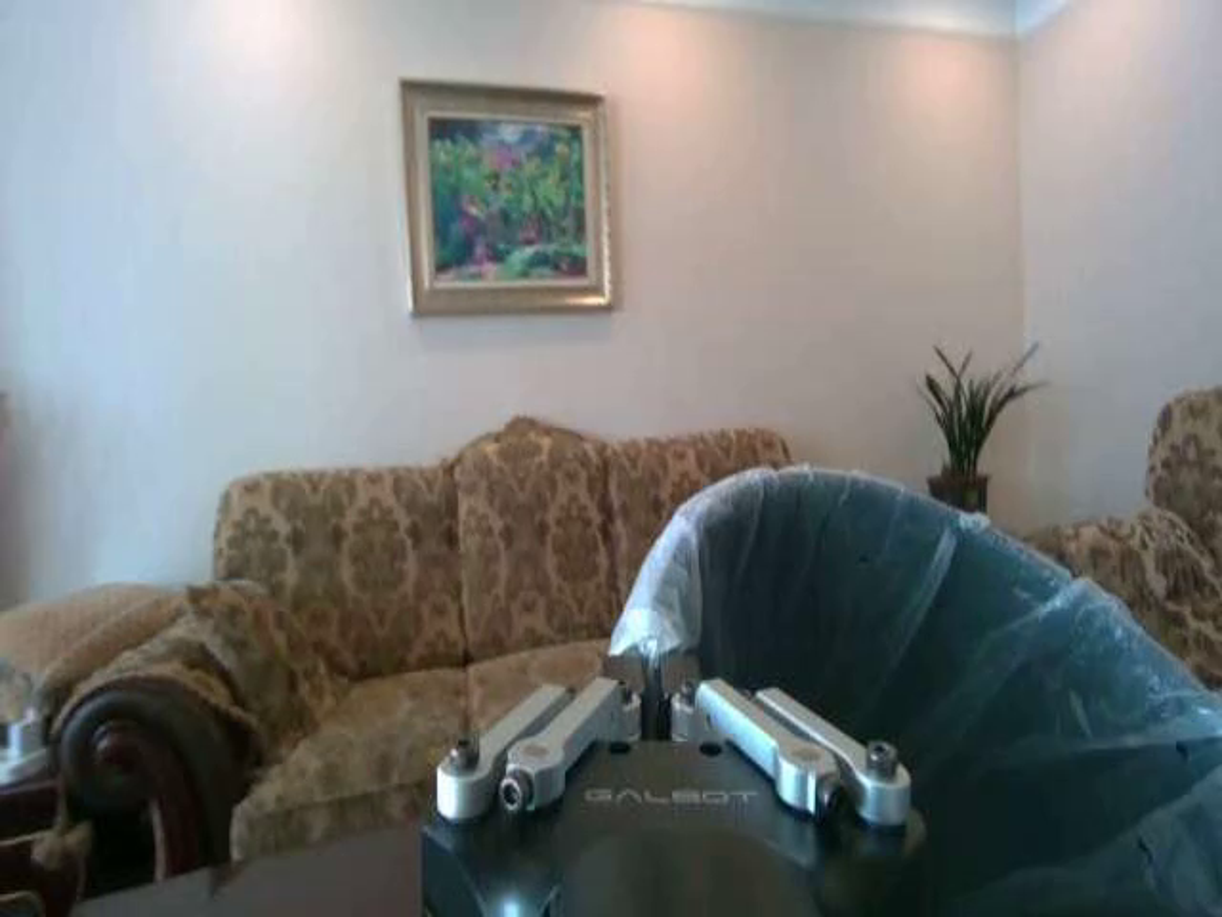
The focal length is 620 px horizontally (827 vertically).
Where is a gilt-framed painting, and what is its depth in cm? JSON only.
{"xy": [506, 163], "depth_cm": 241.9}
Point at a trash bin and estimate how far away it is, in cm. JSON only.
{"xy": [1058, 740], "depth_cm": 26.1}
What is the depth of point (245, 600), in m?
1.525
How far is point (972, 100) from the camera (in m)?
3.127
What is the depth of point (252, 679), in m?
1.484
